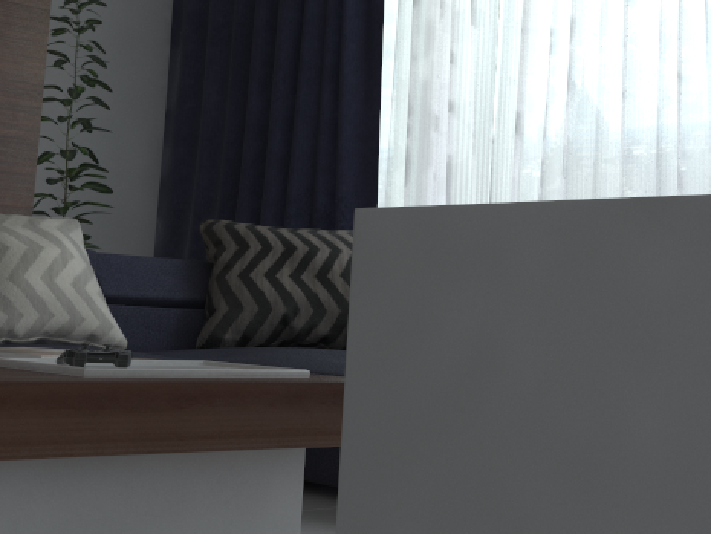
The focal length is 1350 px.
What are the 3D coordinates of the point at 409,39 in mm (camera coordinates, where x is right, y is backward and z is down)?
(220, -5541, -942)

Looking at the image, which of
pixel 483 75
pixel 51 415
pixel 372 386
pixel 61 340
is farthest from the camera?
pixel 483 75

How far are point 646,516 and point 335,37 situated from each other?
532 centimetres

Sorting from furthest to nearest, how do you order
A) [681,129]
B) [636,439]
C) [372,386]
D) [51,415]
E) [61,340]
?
1. [681,129]
2. [61,340]
3. [51,415]
4. [372,386]
5. [636,439]

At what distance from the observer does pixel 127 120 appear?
21.7ft

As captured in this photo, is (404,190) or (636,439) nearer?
(636,439)

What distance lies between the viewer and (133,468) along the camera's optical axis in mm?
2041

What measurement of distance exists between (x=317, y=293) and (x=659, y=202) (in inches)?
151

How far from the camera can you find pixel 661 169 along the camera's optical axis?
446 centimetres

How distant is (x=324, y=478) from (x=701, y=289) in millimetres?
2862

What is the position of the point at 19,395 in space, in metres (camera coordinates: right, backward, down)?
(-0.43, -1.82, 0.16)

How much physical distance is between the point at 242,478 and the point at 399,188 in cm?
344

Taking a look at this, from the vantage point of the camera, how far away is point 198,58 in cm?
658

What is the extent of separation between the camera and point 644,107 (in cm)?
456

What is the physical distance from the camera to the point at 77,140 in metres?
6.45

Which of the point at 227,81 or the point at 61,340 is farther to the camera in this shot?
the point at 227,81

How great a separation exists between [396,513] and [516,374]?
0.11m

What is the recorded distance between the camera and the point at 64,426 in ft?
6.10

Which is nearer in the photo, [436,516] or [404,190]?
[436,516]

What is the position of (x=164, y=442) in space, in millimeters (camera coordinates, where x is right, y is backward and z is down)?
(-265, -1958, 243)

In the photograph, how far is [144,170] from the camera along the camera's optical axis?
6.68 m

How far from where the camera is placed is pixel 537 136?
4.94m

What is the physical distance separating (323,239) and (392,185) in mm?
1021
